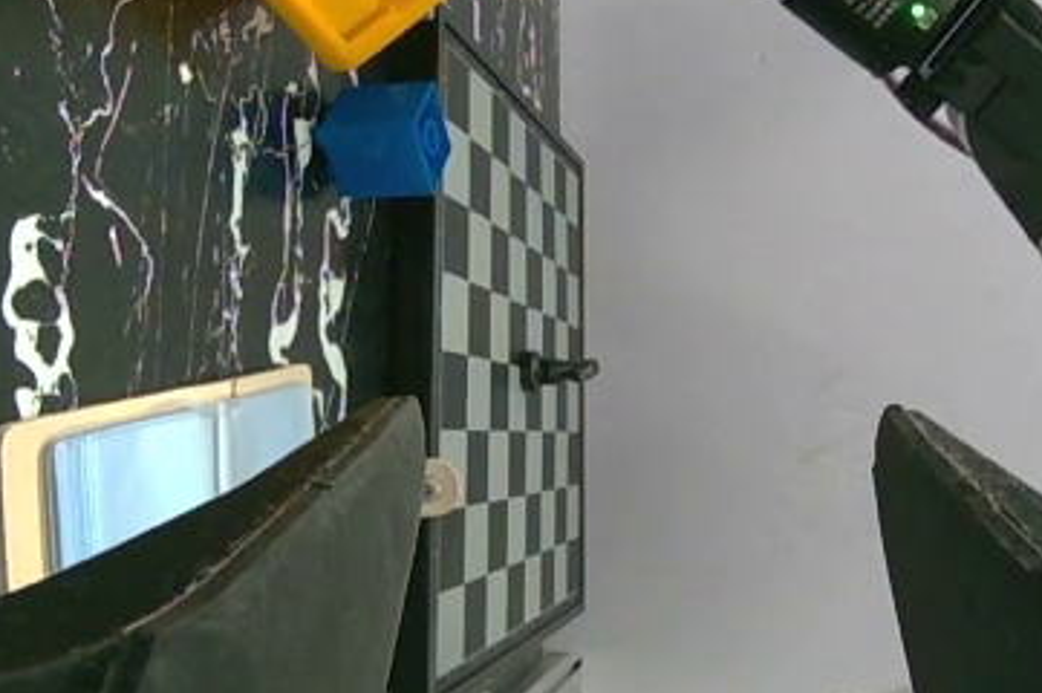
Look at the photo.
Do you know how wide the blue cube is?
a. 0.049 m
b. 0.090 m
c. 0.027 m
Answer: a. 0.049 m
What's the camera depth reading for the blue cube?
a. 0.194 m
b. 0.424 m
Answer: b. 0.424 m
